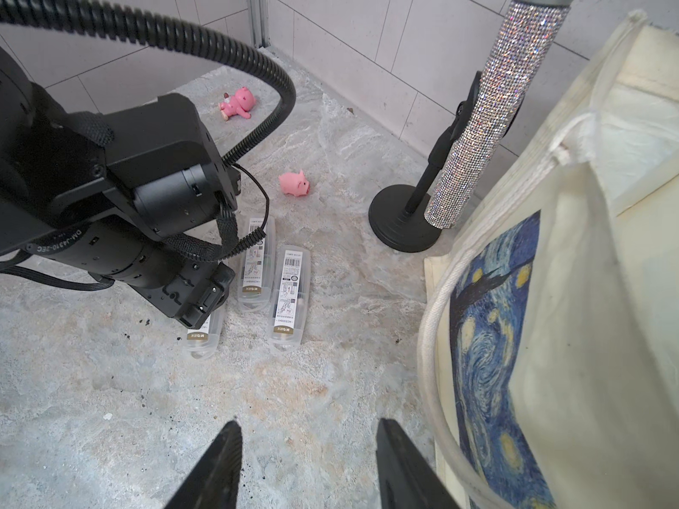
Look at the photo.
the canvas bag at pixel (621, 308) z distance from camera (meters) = 0.116
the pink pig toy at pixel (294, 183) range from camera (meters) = 0.456
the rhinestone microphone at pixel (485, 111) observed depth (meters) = 0.266
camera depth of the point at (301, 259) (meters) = 0.400
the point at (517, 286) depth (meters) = 0.220
